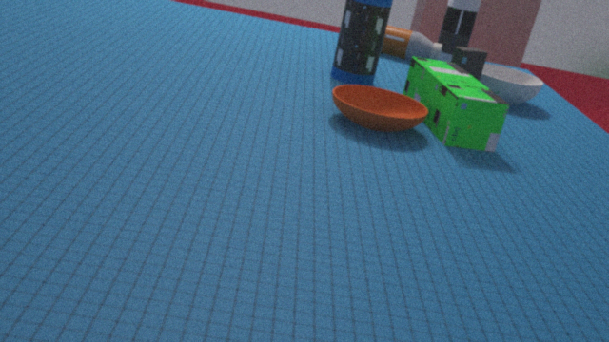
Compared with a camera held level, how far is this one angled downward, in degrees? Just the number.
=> 23
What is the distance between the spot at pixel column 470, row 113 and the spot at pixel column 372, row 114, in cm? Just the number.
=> 10.9
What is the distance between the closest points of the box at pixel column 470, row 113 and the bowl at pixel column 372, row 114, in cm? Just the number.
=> 1.4
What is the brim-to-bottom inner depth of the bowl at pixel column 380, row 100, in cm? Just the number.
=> 2.5
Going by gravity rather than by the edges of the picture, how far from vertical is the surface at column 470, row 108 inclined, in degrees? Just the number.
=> 0
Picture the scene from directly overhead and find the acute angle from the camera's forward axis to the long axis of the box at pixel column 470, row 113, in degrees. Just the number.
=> 12
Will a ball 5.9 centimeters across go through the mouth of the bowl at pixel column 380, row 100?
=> yes
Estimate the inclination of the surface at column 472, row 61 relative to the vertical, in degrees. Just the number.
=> 0
